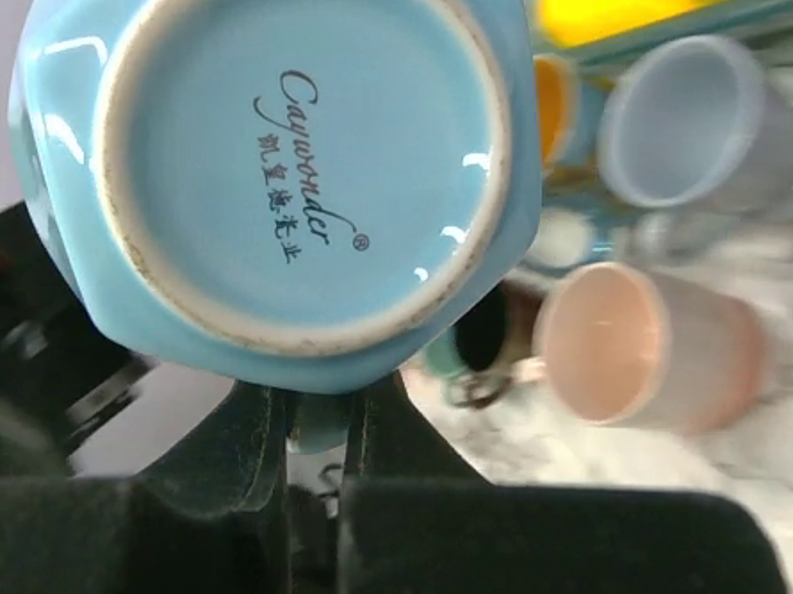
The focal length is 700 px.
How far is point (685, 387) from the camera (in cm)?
34.9
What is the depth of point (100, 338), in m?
0.320
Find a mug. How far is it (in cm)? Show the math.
Position in the image: (273, 99)
Opposite edges: (17, 63), (538, 175)
Span in the image = √((538 − 17)² + (175 − 63)²) = 533 px
True span ≈ 7.0 cm
Depth = focal length × true span ÷ span in the image = 700 × 7.0 ÷ 533 = 9.2 cm
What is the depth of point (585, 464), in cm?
47.8
